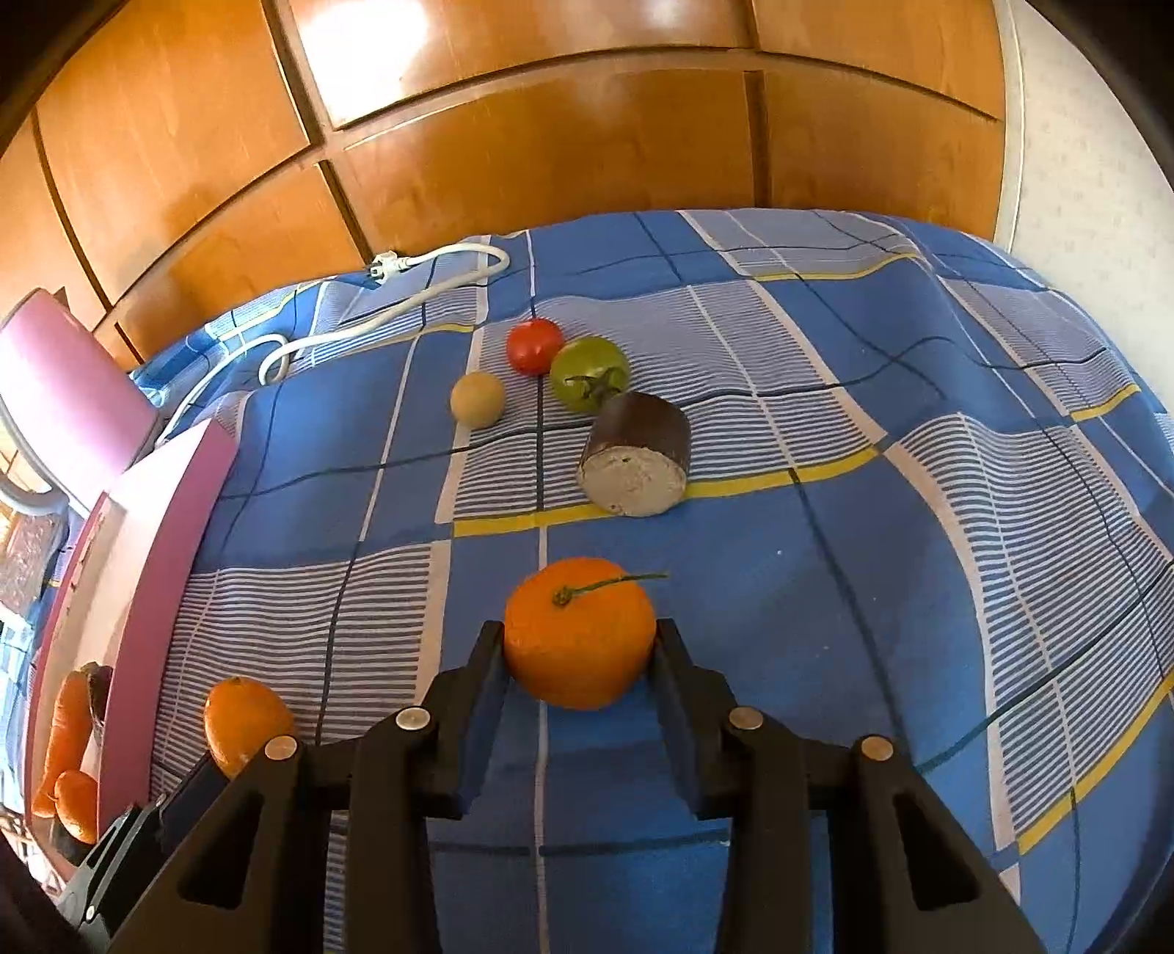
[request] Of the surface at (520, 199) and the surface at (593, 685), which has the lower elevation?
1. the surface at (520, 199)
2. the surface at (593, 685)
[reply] 2.
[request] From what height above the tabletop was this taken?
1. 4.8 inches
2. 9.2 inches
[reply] 1.
